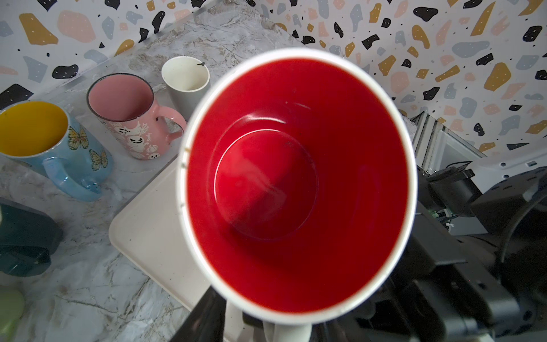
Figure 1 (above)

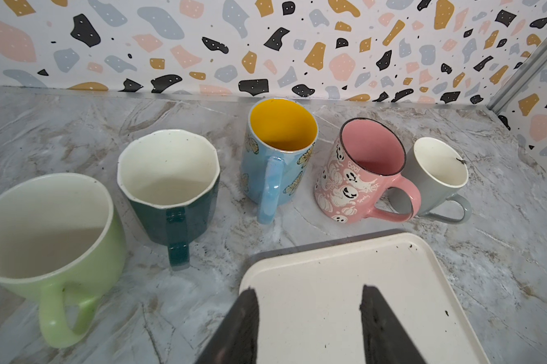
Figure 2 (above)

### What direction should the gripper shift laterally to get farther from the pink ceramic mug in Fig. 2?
left

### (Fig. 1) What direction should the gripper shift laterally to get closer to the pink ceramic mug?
left

